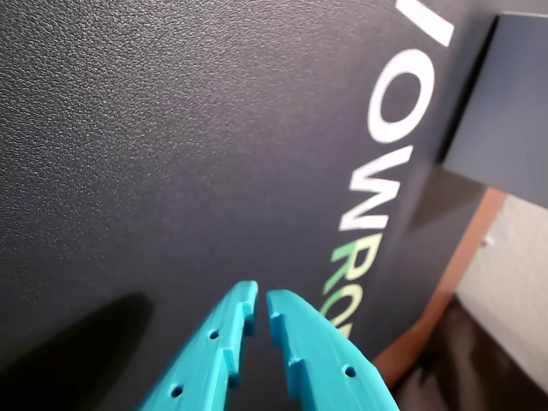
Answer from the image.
The spot at (109,354) appears at a camera distance of 143 mm.
Between the spot at (281,239) and the spot at (237,67), the one more in the foreground is the spot at (237,67).
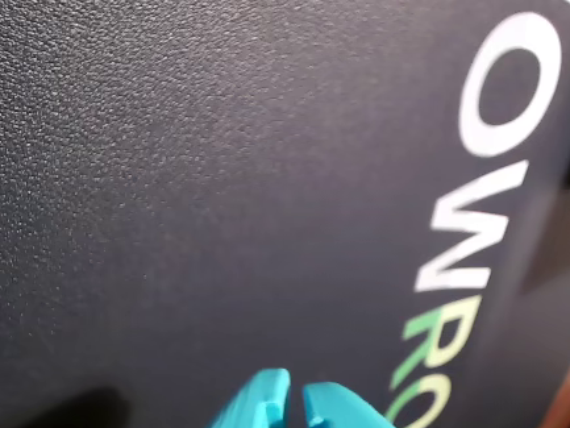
The spot at (435,133) appears at a camera distance of 197 mm.
Between the spot at (155,66) and the spot at (354,307), the one more in the foreground is the spot at (155,66).
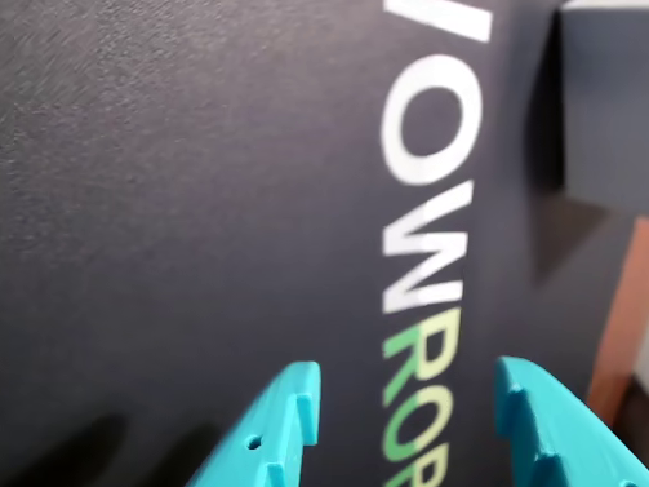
The spot at (302,175) appears at a camera distance of 143 mm.
Between the spot at (363,342) and the spot at (249,352), the one more in the foreground is the spot at (249,352).
